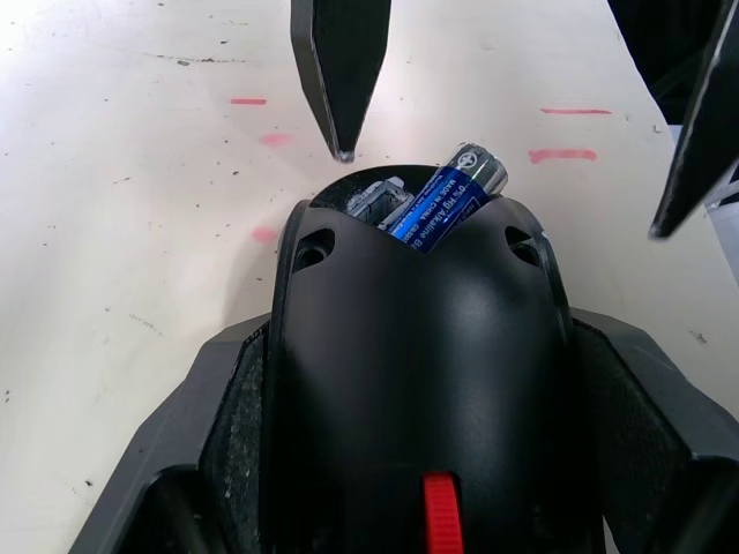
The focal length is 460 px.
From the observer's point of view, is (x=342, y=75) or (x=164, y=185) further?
(x=164, y=185)

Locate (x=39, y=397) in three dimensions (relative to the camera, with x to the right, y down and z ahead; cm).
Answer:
(-7.7, 2.8, 10.4)

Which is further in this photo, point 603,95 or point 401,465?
point 603,95

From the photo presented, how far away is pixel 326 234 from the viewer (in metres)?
0.092

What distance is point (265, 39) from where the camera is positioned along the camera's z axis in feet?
0.568

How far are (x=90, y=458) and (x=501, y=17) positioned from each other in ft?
0.662

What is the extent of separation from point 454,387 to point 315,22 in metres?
0.073

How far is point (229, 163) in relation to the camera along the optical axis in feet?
0.465

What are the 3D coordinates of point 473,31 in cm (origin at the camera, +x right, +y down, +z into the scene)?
(4.1, -9.6, 17.6)

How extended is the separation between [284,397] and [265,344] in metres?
0.011

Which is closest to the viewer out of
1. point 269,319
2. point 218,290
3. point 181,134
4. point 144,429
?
point 144,429

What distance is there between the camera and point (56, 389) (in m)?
0.105

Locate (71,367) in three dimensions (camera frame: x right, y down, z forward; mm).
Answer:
(-72, 22, 108)

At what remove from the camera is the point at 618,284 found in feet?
0.393

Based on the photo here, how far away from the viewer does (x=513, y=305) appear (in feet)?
0.279

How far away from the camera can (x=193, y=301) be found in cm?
11.7

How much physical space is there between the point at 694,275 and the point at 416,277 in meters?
0.084

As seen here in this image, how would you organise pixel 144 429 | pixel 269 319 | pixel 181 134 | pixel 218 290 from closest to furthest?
pixel 144 429 < pixel 269 319 < pixel 218 290 < pixel 181 134

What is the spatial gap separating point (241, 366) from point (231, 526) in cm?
2.3

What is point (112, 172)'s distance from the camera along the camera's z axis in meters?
0.140

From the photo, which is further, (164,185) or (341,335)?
(164,185)

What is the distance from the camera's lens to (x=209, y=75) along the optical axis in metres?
0.163

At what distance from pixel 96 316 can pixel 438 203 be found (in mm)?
90
